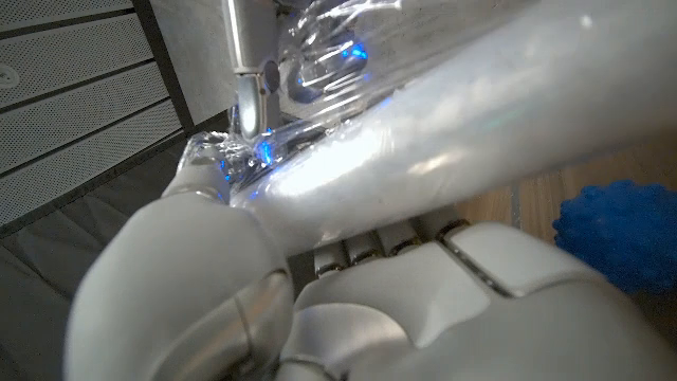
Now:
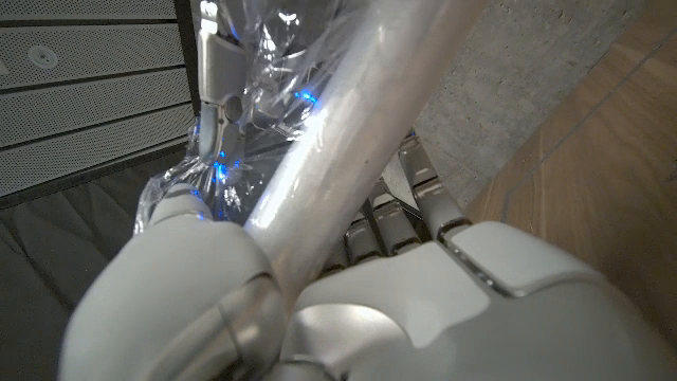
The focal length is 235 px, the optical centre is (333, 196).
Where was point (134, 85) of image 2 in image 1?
[107, 89]
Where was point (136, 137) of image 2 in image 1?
[122, 144]
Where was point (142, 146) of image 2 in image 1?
[130, 153]
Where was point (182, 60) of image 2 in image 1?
[150, 54]
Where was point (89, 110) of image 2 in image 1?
[67, 125]
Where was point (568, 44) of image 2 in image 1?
out of view
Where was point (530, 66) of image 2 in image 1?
out of view
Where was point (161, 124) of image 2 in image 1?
[144, 126]
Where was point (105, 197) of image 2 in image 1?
[105, 207]
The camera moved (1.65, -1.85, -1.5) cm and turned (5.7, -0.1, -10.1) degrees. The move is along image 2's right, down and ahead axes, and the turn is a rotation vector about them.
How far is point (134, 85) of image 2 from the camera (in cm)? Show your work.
In image 1: (107, 89)
Lens distortion: small, but non-square pixels can throw off triangulation
Estimated depth ≈ 116.1 cm
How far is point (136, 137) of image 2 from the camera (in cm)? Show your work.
In image 1: (122, 144)
Lens distortion: small
Without the rotation = (122, 144) rotated by (-5.7, 0.1, 10.1) degrees = (138, 133)
Shift in y = 133 − 137 = -4 px, too small to triangulate
Estimated depth ≈ 124.5 cm
